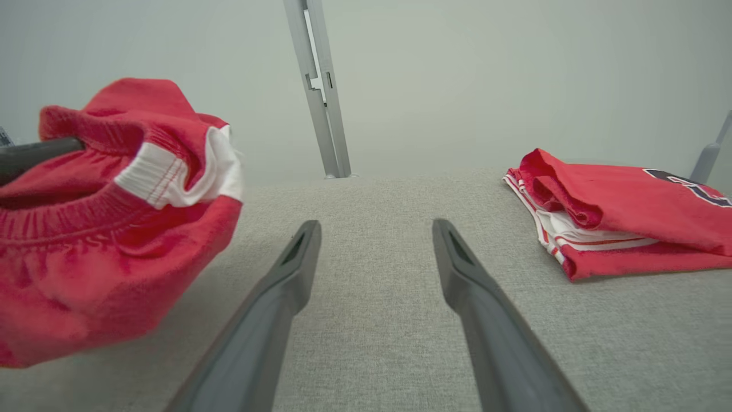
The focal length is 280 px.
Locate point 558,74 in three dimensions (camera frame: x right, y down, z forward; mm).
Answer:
(428, -291, 622)

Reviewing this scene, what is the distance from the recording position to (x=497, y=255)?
26.2cm

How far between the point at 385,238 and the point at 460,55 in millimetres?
519

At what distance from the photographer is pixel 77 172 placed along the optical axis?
126 mm

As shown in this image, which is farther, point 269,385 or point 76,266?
point 76,266

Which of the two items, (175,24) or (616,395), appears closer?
(616,395)

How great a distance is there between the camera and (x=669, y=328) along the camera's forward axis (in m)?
0.186

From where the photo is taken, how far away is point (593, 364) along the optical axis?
6.93 inches

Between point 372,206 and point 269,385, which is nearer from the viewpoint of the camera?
point 269,385

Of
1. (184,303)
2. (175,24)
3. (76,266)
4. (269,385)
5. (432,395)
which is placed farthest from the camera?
(175,24)

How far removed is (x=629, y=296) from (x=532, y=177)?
0.532ft

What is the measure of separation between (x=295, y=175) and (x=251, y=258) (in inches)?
21.45

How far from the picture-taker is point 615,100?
63.9 cm

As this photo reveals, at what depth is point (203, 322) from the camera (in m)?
0.239

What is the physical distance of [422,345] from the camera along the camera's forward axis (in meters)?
0.200

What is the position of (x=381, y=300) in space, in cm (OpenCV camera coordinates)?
(1.2, 8.0, 23.5)

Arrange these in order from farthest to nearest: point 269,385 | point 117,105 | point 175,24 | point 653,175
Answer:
point 175,24, point 653,175, point 117,105, point 269,385

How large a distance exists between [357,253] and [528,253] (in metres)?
0.160

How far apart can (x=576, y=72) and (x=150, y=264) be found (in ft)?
2.670

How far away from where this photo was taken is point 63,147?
13.0 cm

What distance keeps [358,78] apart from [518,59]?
0.355 metres

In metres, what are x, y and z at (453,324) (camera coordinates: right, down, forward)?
(0.065, 0.090, 0.211)

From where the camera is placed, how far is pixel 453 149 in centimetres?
73.2
